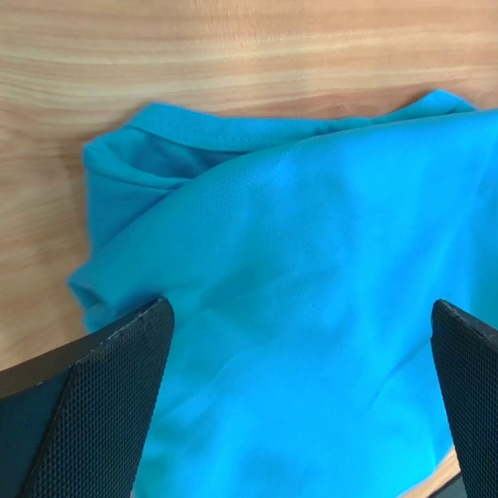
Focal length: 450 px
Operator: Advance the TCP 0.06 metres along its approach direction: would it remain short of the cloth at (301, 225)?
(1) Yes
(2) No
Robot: 2
